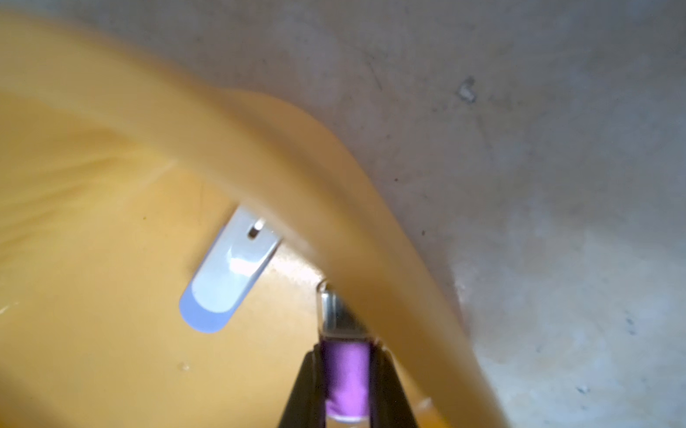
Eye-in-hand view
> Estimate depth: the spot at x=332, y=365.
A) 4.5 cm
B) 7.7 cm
B
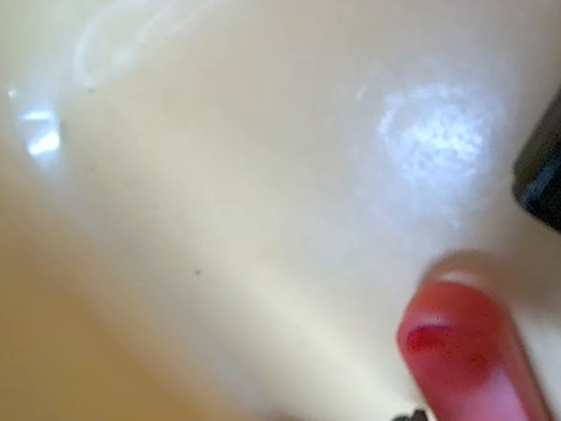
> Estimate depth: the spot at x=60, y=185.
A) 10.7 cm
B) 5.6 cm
A
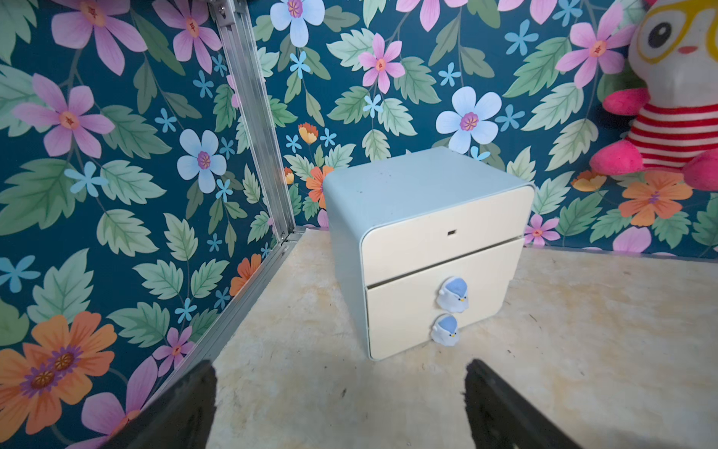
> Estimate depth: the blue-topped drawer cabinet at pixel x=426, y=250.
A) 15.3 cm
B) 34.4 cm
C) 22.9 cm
C
